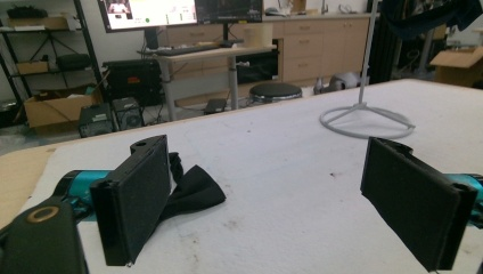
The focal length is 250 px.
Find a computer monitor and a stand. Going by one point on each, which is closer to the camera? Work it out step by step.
Computer monitor: pixel (217, 11), depth ≈ 178.8 cm
Stand: pixel (387, 114), depth ≈ 39.4 cm
Comparison: 39.4 < 178.8
Answer: stand
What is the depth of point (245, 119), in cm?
43.6
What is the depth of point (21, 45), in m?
2.361
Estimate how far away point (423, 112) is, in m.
0.428
